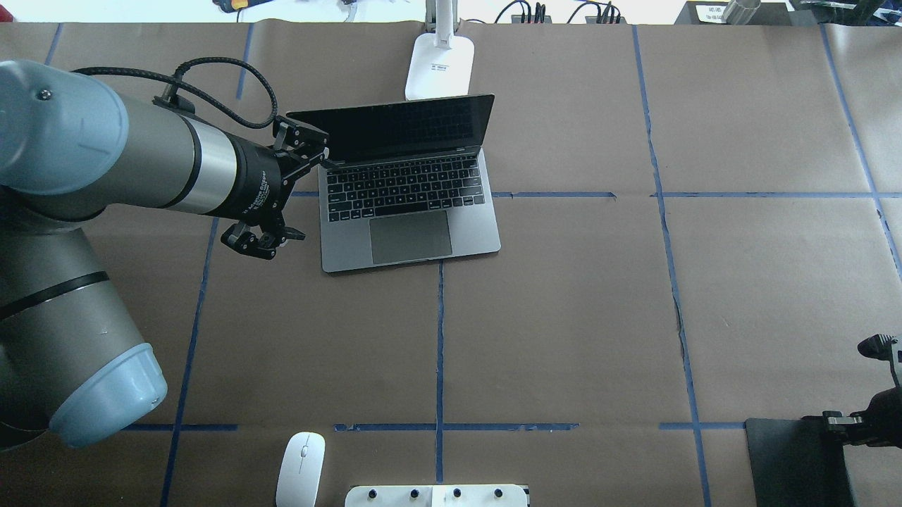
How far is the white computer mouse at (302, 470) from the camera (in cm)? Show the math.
Physical size ≈ 5.8 cm
Edge pixels: (281, 467), (322, 473)
Apparent size = sqrt((322 - 281)^2 + (473 - 467)^2) = 41 px
Focal length ≈ 490 px
Distance = focal length * physical size / apparent size = 490 * 5.8 / 41 = 69.3 cm
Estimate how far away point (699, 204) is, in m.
0.894
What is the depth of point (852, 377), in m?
0.791
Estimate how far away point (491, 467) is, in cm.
73.6
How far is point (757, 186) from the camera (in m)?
0.905
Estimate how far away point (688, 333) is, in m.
0.814
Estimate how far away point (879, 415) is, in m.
0.616
